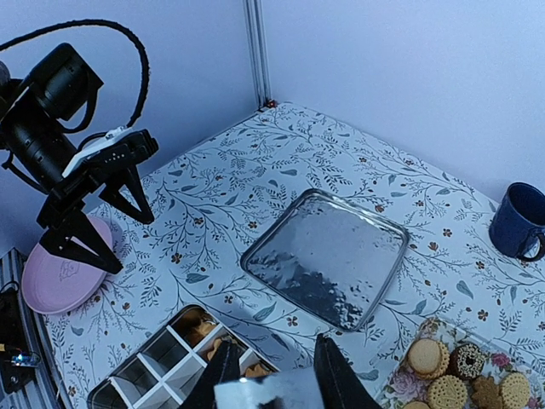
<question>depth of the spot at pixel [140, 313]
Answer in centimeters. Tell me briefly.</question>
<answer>Measured from the camera, the spot at pixel [140, 313] is 34.6 cm away.</answer>
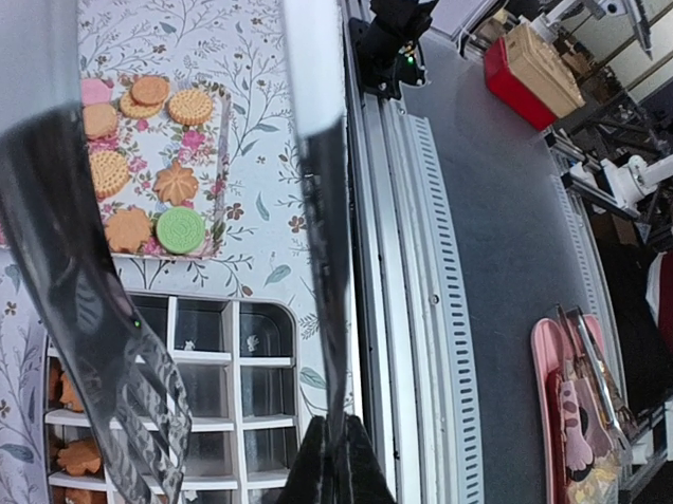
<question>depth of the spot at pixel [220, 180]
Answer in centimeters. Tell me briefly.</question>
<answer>Measured from the camera, the spot at pixel [220, 180] is 32.8 cm away.</answer>
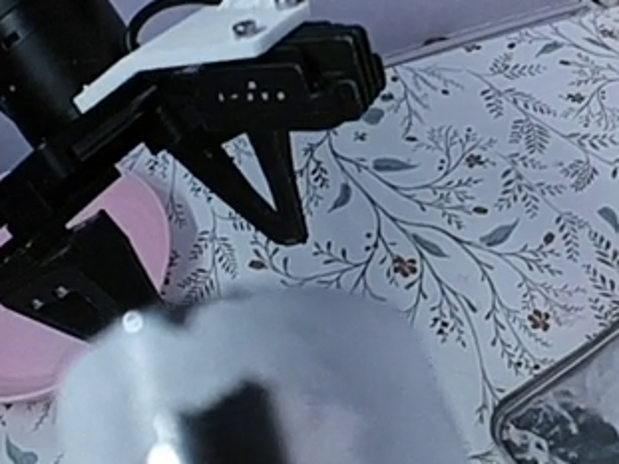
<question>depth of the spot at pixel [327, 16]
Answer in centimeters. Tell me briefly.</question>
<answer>Measured from the camera, the spot at pixel [327, 16] is 58.5 cm away.</answer>
